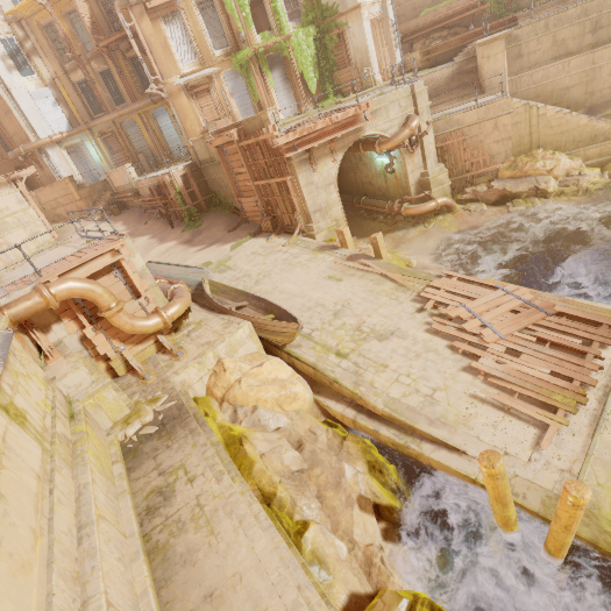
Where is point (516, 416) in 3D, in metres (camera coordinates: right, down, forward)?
(4.89, 2.57, 8.48)

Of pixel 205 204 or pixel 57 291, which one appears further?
pixel 205 204

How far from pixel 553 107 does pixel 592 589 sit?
1963 centimetres

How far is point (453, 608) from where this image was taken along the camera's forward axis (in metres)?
6.59

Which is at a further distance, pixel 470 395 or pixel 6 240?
pixel 6 240

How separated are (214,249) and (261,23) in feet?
74.8

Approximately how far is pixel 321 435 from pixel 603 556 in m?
5.83

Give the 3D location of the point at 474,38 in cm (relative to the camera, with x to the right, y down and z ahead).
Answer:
(1044, -1642, 2335)

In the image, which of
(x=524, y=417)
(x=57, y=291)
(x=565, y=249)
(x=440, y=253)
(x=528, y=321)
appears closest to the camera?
(x=524, y=417)

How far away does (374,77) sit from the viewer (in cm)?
2516

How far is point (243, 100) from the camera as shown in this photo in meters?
26.0

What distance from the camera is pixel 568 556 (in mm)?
6799

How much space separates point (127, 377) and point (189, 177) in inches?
572

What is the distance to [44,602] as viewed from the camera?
370 cm

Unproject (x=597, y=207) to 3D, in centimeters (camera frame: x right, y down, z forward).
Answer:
(1306, -435, 1657)

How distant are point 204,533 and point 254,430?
3.58m

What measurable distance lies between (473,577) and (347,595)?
2685mm

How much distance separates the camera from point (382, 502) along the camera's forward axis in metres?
7.99

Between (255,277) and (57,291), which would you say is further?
(255,277)

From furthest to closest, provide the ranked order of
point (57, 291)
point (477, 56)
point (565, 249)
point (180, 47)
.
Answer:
point (180, 47) > point (477, 56) > point (565, 249) > point (57, 291)

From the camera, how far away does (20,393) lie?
246 inches

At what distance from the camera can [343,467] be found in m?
8.17

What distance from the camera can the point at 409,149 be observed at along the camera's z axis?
1855 centimetres
